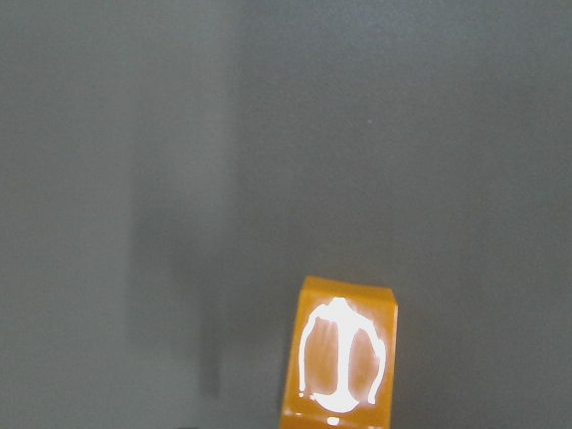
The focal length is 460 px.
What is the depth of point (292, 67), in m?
0.166
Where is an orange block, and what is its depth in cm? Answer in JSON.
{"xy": [339, 383], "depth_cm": 13.7}
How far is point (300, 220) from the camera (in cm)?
16.7
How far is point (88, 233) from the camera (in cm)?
17.6
